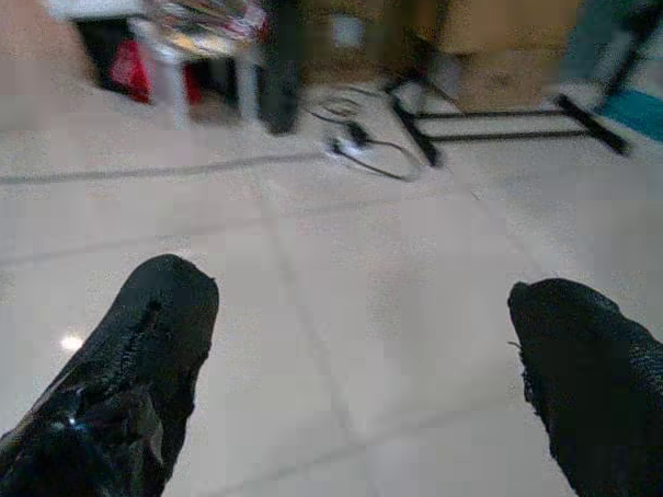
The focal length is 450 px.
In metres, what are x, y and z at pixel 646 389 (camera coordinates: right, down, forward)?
(0.045, 0.020, 0.063)

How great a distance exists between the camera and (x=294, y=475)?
668 mm

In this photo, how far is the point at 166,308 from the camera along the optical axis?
0.075 meters

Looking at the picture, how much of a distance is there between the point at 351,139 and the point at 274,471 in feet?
2.739

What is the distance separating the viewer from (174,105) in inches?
47.15

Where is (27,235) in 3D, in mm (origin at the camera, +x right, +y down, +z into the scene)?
(-658, -27, 959)

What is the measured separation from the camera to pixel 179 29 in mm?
1068

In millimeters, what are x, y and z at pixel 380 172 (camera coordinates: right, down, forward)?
(133, -205, 1199)

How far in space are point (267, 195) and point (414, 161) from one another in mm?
432

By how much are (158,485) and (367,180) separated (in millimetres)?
1133

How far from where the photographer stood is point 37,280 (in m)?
0.884

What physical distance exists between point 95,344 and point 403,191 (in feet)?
3.656

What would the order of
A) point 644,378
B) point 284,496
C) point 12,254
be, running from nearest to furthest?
point 644,378 < point 284,496 < point 12,254

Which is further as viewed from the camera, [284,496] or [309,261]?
[309,261]

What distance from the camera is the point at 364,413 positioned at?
74.3 cm

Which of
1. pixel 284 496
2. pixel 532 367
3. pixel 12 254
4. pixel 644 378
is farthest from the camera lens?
pixel 12 254

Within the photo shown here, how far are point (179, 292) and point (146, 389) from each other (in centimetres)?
2.3

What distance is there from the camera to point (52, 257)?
3.028 feet

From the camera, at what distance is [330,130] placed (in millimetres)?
1330

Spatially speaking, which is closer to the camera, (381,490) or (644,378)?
(644,378)

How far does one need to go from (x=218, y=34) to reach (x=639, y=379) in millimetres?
1197

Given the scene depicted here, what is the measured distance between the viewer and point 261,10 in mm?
1112

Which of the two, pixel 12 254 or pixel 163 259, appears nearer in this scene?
pixel 163 259
